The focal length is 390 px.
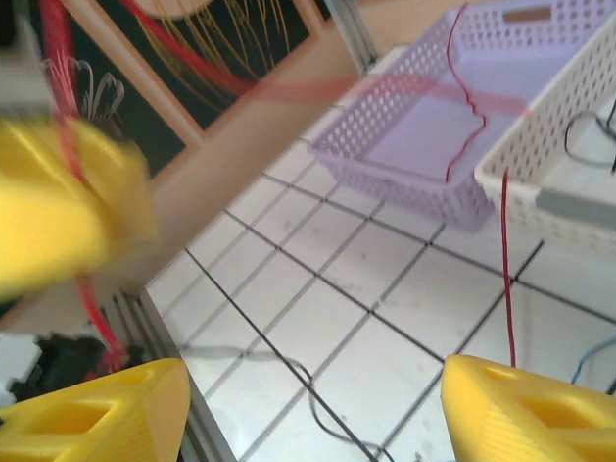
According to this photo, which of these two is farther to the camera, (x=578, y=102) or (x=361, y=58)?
(x=361, y=58)

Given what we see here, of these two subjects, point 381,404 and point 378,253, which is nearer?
point 381,404

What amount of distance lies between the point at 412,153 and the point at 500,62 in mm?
205

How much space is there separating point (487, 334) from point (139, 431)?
32.6cm

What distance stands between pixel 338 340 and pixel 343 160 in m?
0.22

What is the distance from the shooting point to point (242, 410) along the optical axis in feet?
1.34

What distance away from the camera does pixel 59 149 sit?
118mm

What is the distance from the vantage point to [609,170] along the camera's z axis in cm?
37.1

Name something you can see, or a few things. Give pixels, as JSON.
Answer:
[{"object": "red strand", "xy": [504, 270]}]

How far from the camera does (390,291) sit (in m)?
0.41

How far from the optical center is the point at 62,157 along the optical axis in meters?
0.11

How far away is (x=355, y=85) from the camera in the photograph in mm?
793

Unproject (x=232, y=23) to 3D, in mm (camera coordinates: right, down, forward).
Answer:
(-140, -384, 714)

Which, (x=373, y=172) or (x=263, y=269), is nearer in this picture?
(x=373, y=172)

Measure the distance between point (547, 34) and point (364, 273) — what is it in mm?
405

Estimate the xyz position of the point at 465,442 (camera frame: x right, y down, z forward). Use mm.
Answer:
(33, 45, 81)

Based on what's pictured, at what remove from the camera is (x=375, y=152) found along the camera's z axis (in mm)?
593

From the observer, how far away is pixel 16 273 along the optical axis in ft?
0.33
